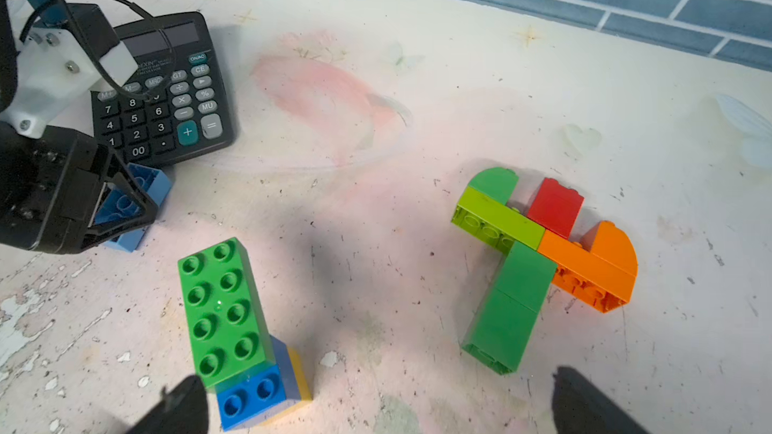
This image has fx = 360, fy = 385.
- If you pan a magnifier upward starting at the photo's bottom edge, which of the black calculator or the blue lego brick at (117, 209) does it pass over first?
(1) the blue lego brick (2) the black calculator
- (1)
- Of the statements the black calculator is nearer or the long green brick at (231, 345) is nearer, regarding closeness to the lens, which one is an error?
(1) the long green brick is nearer (2) the black calculator is nearer
- (2)
- If the two were slid sideways, each keeping its distance from the camera, until they overlapped in the picture, which of the black calculator or the long green brick at (231, 345) would be on top?
(1) the long green brick (2) the black calculator
- (1)
